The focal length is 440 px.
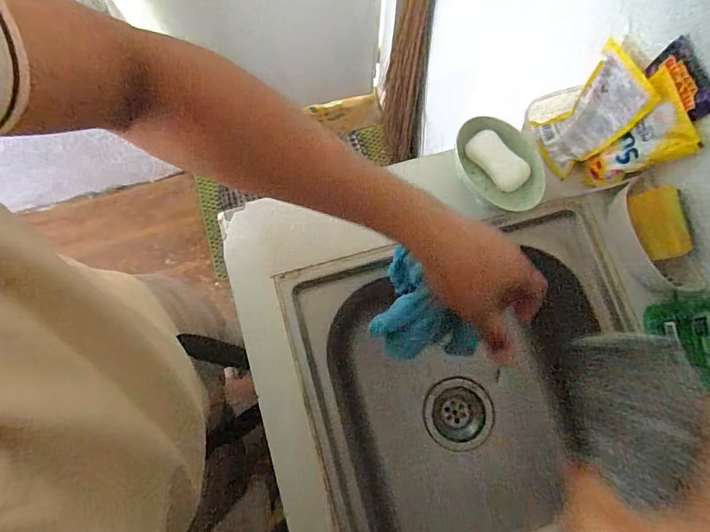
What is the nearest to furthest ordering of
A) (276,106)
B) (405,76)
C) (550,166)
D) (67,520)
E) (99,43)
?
(67,520)
(99,43)
(276,106)
(550,166)
(405,76)

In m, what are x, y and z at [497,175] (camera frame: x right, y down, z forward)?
(0.167, -0.107, 0.512)

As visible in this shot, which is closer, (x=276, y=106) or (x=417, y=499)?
(x=276, y=106)

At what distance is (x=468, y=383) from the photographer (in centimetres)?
68.8

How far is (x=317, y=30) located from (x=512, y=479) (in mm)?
1246

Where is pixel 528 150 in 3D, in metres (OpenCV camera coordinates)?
(0.199, -0.133, 0.501)

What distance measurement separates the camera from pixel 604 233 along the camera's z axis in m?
0.521

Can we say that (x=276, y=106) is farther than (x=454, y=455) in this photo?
No

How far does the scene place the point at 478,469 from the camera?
64.6 cm

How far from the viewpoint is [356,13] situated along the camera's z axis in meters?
1.238

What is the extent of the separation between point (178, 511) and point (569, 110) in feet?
1.901

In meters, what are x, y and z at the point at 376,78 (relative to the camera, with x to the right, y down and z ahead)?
(0.068, -0.605, 1.408)

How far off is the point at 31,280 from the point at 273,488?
811mm

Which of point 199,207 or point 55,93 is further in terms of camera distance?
point 199,207

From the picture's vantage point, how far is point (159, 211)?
1365 mm

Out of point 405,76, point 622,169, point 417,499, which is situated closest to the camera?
point 622,169

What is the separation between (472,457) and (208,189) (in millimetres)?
1076

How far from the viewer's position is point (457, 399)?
27.13 inches

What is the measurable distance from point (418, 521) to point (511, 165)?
49.7 centimetres

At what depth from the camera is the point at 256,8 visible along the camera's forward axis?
3.960 feet

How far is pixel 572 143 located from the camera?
0.521 metres

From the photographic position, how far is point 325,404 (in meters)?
0.518

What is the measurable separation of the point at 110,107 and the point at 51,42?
45 mm
